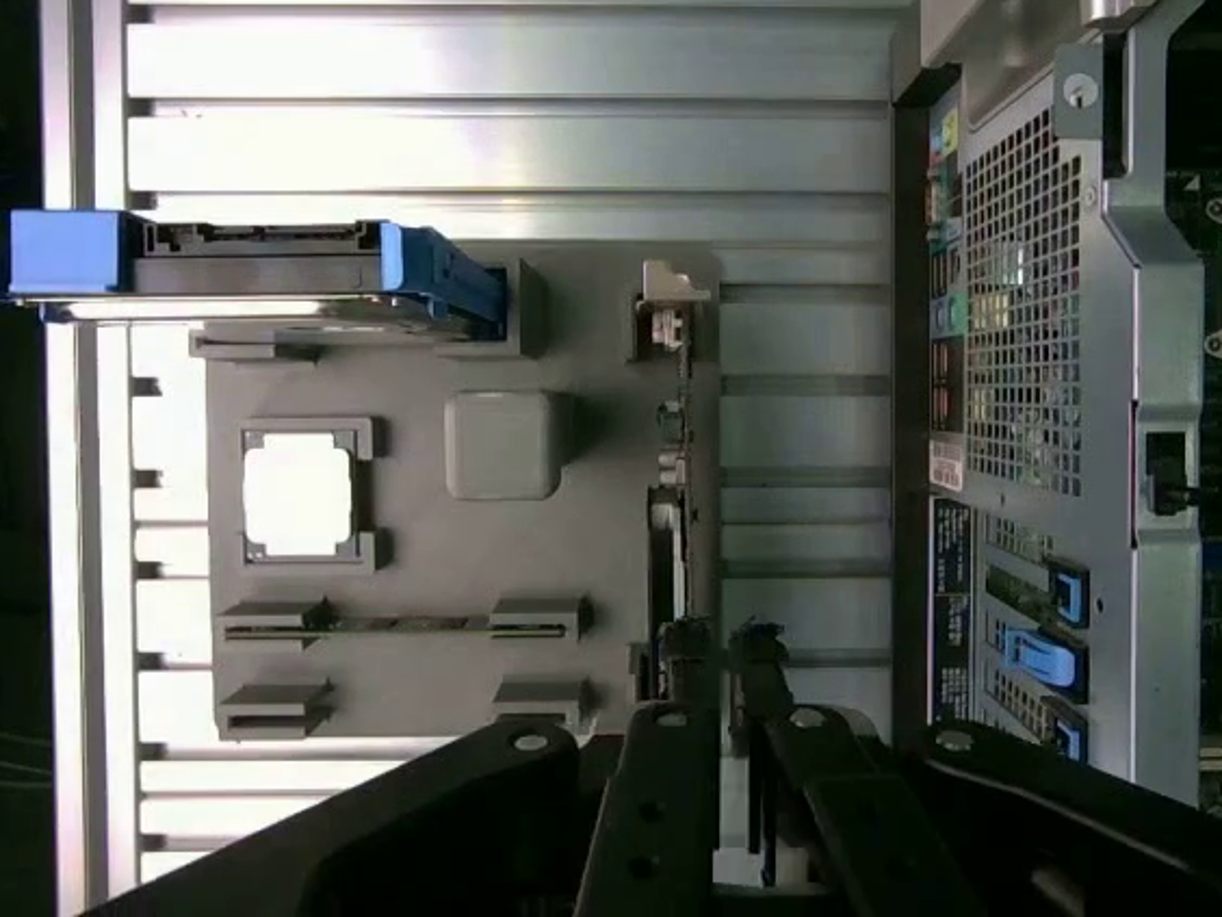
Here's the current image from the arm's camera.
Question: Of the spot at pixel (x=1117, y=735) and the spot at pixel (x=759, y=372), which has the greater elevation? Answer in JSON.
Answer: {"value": "spot at pixel (x=1117, y=735)"}

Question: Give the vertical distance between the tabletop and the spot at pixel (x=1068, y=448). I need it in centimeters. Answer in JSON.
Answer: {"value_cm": 13.4}

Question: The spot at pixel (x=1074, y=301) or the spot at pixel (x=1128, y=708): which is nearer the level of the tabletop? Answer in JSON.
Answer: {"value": "spot at pixel (x=1074, y=301)"}

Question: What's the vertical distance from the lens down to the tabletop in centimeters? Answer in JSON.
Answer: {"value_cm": 36.7}

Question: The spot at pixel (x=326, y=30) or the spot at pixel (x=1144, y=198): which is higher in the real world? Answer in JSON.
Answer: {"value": "spot at pixel (x=1144, y=198)"}

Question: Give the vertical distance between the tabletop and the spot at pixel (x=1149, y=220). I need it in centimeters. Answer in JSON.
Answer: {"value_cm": 15.3}

